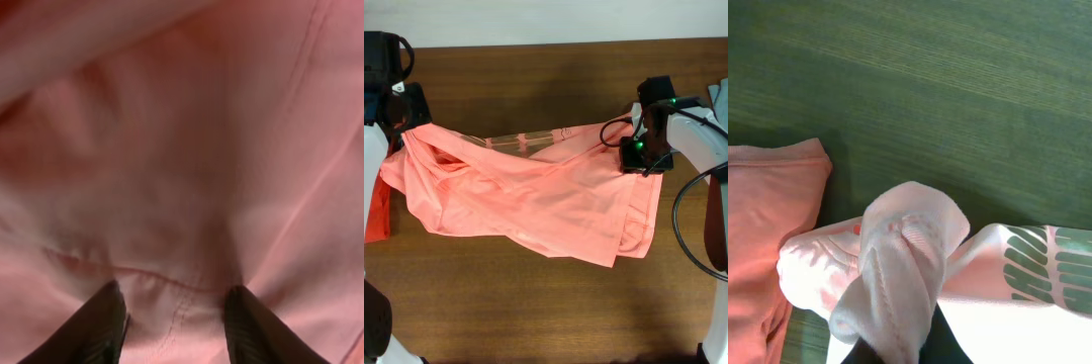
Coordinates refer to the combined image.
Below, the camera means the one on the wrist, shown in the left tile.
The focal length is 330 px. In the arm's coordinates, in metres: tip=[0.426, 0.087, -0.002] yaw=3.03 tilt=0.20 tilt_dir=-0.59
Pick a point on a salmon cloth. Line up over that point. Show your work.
Salmon cloth: pixel (186, 182)
Where the gripper would land: (173, 296)
Error right in the image ≈ 0.003 m
Error up in the image ≈ 0.036 m
Image right, in the arm's axes = (cos(yaw), sin(yaw)) = (cos(3.03), sin(3.03)) = (-0.994, 0.111)
Image up, in the arm's axes = (-sin(yaw), cos(yaw)) = (-0.111, -0.994)
Move = error right × image right + error up × image up = 0.003 × (-0.994, 0.111) + 0.036 × (-0.111, -0.994) = (-0.007, -0.035) m
Target = tip + move = (0.426, 0.087) + (-0.007, -0.035) = (0.419, 0.052) m
Distance to move = √((-0.007)² + (-0.035)²) = 0.036 m
Already lined up (within 0.02 m)? 0.036 ≥ 0.02, so no
